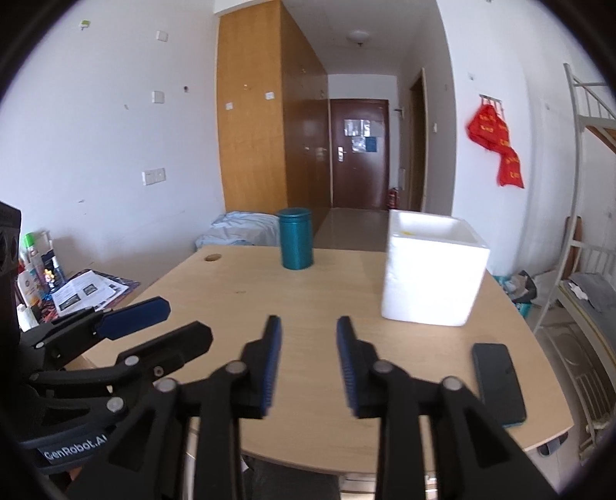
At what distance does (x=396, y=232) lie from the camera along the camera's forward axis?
34.8 centimetres

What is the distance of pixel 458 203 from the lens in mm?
1395

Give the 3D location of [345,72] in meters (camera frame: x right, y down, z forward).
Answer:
(0.605, -3.164, 2.969)

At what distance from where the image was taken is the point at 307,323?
409 millimetres

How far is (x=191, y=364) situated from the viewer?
1.030ft

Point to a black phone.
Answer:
(499, 383)

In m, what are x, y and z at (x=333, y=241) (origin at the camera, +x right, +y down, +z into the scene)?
(0.283, -0.228, 2.739)

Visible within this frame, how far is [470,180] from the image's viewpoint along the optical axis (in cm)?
129.6

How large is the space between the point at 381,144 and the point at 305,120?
1.961 meters

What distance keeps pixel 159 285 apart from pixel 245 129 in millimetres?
1521

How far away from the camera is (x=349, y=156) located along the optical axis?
146.62 inches

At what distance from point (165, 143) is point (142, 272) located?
2.636 feet

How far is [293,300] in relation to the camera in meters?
0.475

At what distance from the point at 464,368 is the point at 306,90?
266.1 centimetres

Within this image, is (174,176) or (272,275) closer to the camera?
(272,275)

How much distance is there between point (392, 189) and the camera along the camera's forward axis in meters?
3.718

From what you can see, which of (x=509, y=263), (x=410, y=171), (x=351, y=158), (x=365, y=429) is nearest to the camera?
(x=365, y=429)

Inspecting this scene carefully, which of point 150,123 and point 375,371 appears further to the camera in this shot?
point 150,123
